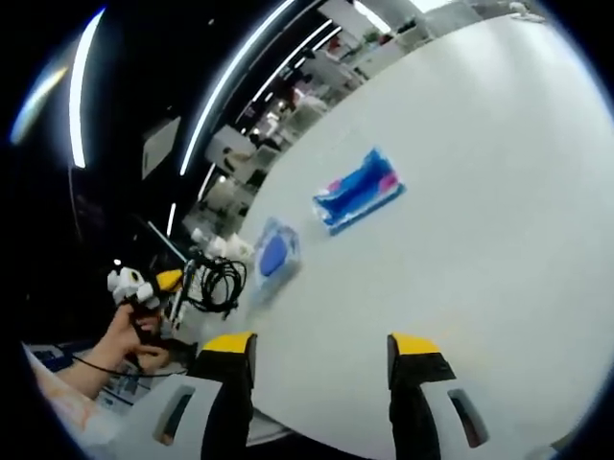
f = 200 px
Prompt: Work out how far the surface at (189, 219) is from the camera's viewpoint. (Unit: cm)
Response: Maybe 434.6 cm.

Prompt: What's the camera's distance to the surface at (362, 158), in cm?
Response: About 34.7 cm from the camera.

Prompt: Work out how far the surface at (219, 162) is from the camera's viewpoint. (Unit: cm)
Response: Looks like 423.8 cm.

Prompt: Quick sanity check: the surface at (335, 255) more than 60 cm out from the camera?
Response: No

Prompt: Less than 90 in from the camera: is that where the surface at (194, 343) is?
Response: Yes

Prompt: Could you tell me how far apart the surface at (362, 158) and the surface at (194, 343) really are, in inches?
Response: Approximately 78.3 in.

